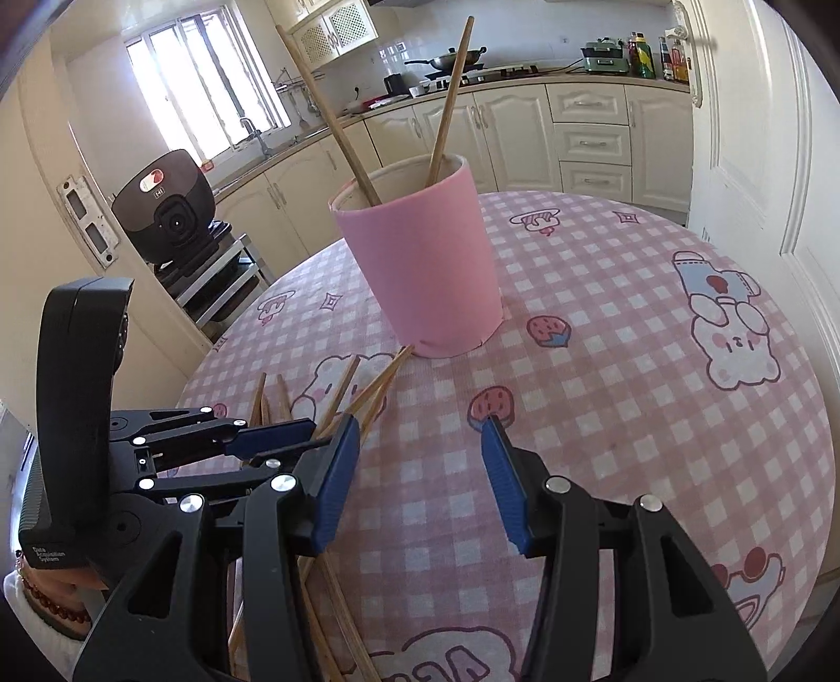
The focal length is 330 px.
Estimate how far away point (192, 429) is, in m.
0.13
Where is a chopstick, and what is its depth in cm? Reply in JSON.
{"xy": [433, 164], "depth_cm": 17.2}
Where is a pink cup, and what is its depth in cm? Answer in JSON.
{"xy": [421, 249], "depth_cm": 15.1}
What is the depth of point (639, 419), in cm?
13.4
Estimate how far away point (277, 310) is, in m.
0.32
